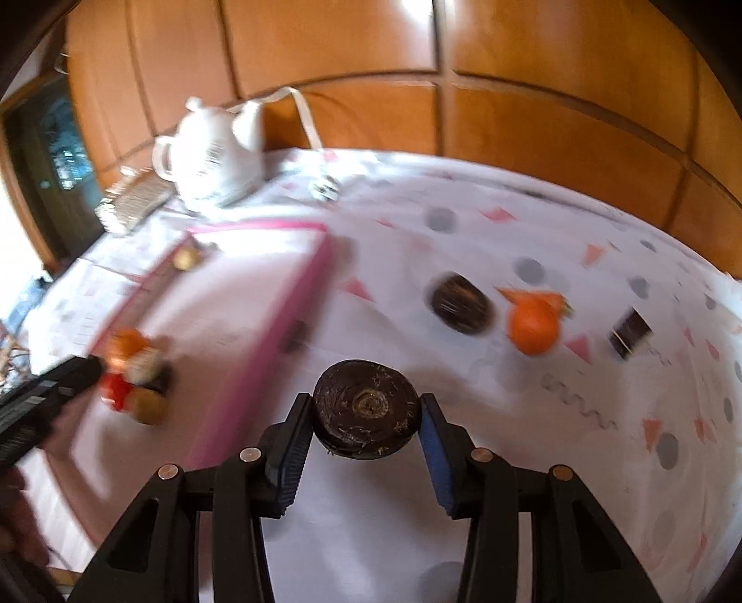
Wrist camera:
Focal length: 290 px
Euclidean distance the white kettle at x=214, y=151 to the tray at x=222, y=319: 27.9cm
object width the dark round fruit at x=367, y=407: 4.2cm
the dark round fruit at x=367, y=407 or the tray at x=222, y=319 farther away: the tray
